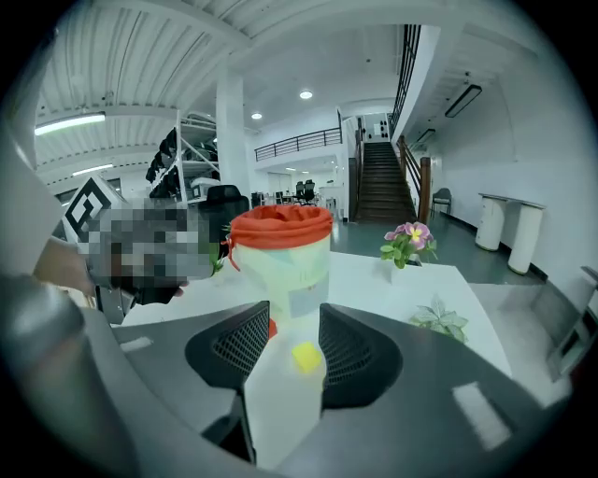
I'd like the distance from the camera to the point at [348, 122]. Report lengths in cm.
Roughly 249.9 centimeters from the viewpoint.
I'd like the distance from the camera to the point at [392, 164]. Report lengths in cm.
Roughly 323.2 centimeters from the viewpoint.
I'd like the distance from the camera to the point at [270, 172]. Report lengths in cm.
Roughly 564.0 centimeters from the viewpoint.
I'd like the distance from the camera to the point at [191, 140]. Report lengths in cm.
Roughly 129.2 centimeters from the viewpoint.
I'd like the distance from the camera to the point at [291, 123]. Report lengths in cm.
Roughly 489.6 centimeters from the viewpoint.
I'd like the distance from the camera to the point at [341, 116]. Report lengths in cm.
Roughly 442.2 centimeters from the viewpoint.
